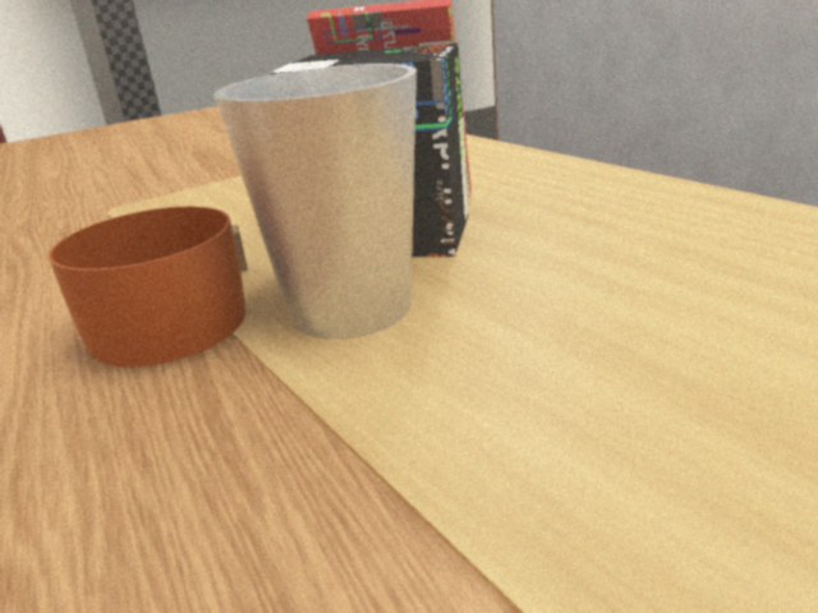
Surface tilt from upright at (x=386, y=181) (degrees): 7
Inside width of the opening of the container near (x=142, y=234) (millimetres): 72
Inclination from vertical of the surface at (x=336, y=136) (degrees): 7
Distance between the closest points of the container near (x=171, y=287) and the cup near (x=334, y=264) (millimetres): 14
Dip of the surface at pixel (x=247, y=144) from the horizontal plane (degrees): 83
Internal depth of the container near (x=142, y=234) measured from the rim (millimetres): 39
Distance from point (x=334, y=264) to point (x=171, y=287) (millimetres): 65
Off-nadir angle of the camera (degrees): 64
